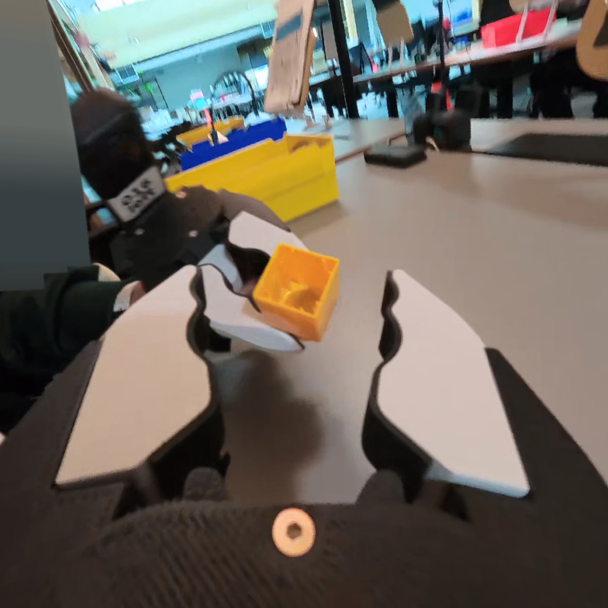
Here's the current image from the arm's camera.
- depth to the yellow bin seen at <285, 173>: 531 mm
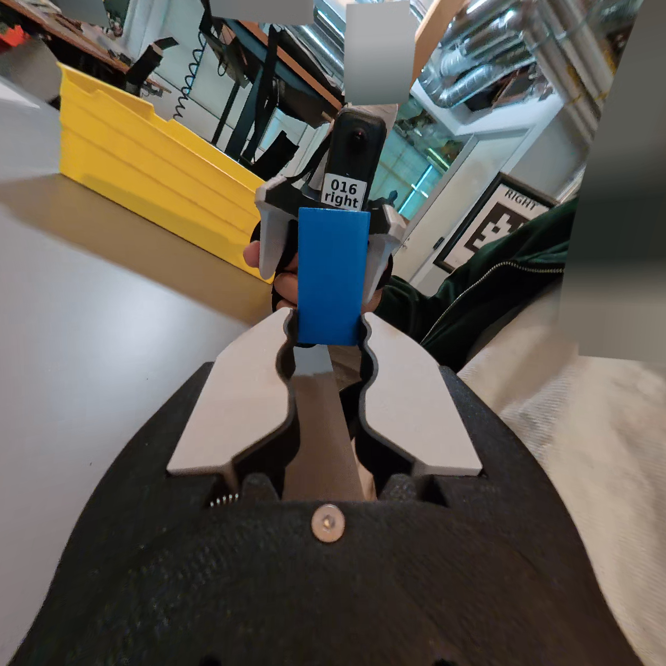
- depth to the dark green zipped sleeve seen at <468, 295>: 320 mm
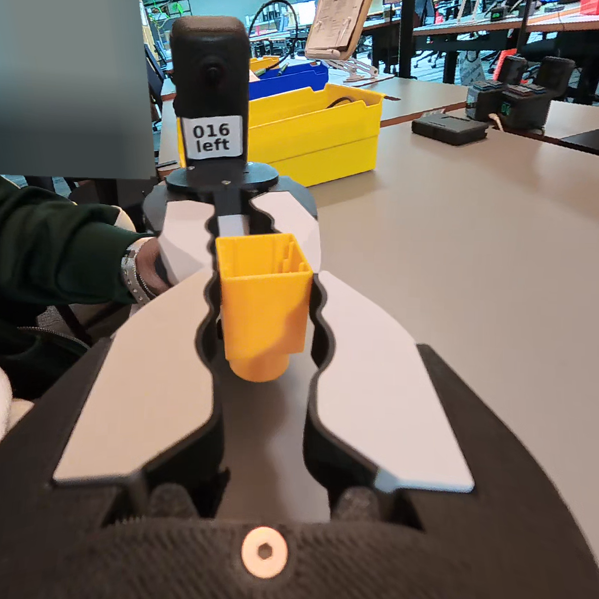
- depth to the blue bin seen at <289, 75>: 802 mm
